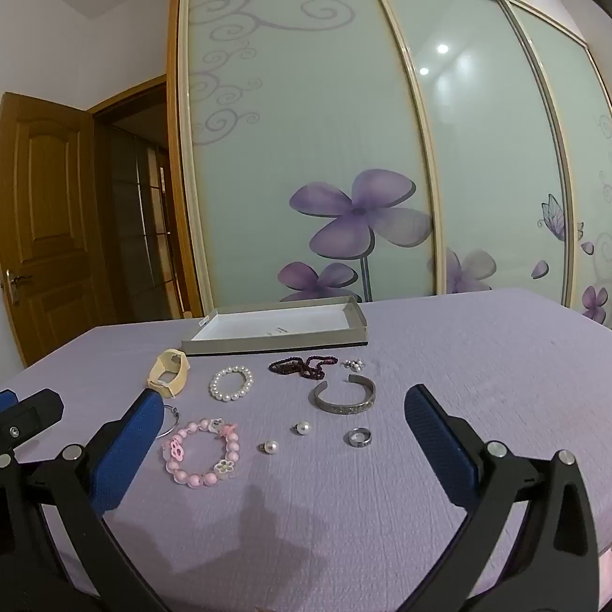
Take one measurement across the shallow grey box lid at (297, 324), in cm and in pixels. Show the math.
True size ≈ 31.2 cm
Endpoints: (194, 333), (365, 319)
Apparent size = √((365 − 194)² + (333 − 319)²) = 172 px
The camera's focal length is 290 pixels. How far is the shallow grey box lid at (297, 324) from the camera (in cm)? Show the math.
Distance = focal length × true size / apparent size = 290 × 31.2 / 172 = 52.6 cm
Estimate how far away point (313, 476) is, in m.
0.20
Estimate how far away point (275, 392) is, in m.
0.33
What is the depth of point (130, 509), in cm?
16.3
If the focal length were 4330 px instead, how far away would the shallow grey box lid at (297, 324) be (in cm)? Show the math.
Distance = focal length × true size / apparent size = 4330 × 31.2 / 172 = 785.4 cm
